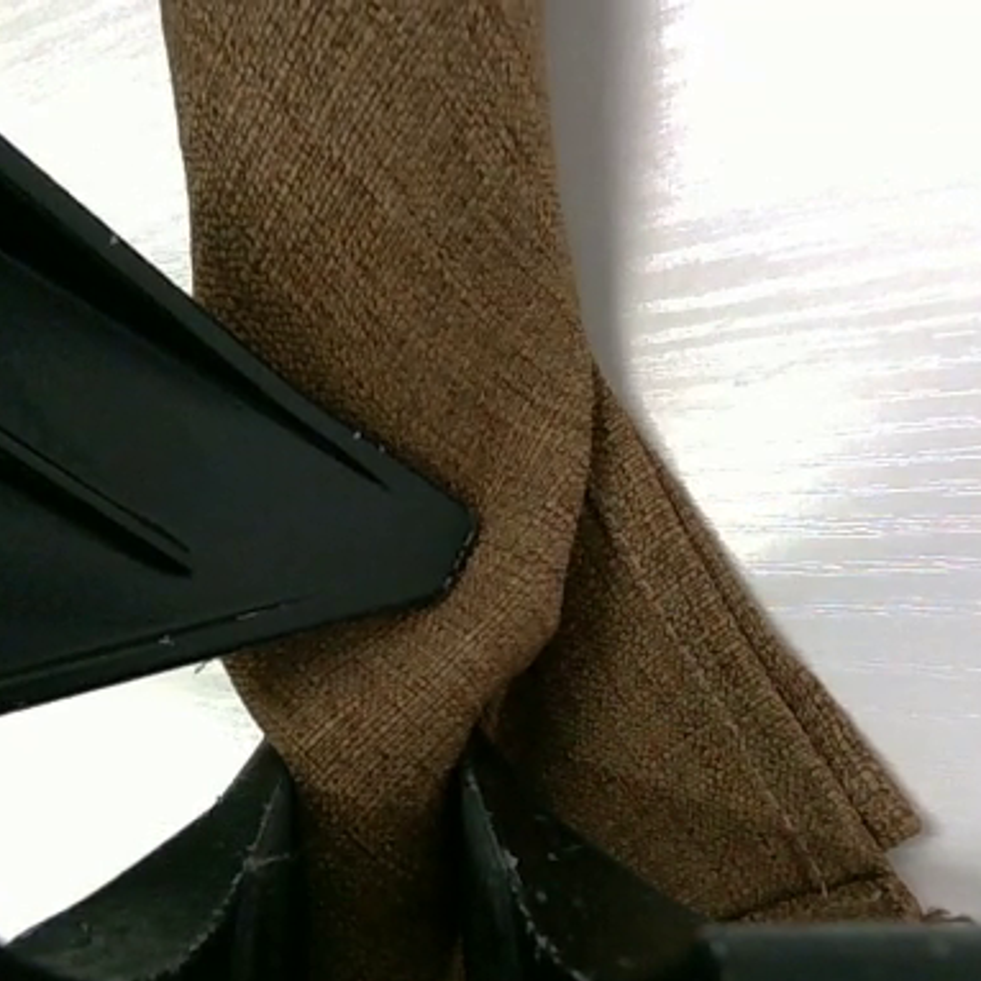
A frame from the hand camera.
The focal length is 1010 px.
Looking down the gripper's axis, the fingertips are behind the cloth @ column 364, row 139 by 0.035 meters.
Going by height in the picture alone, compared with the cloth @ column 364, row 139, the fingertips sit lower.
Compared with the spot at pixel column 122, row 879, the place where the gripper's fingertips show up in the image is higher.
